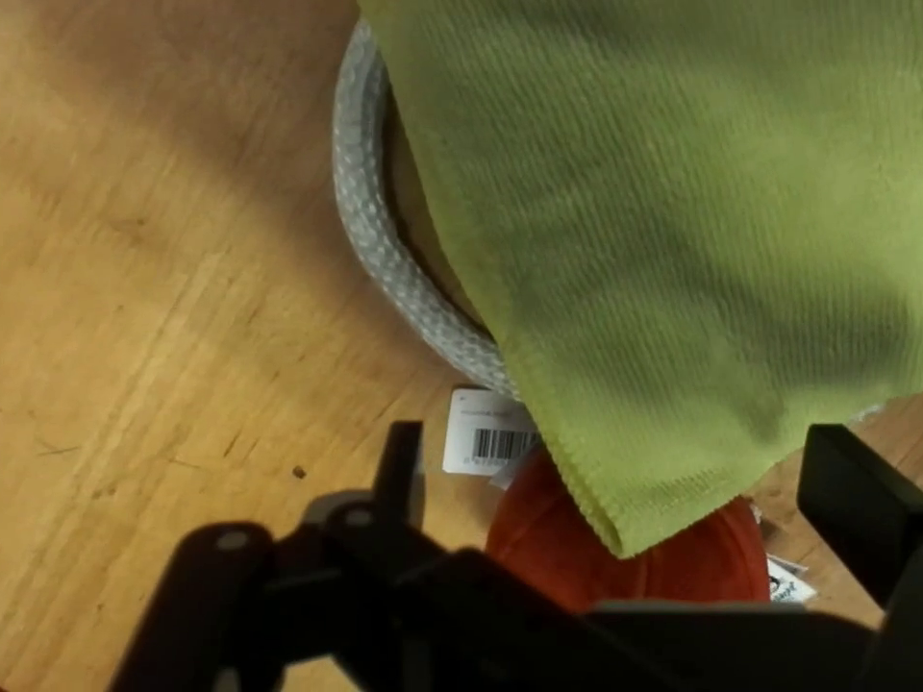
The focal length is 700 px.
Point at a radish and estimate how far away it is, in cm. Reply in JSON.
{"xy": [552, 561], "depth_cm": 18.1}
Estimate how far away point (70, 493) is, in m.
0.243
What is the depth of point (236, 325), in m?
0.217
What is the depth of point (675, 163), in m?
0.145
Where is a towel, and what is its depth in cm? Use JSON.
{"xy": [681, 239], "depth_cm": 15.3}
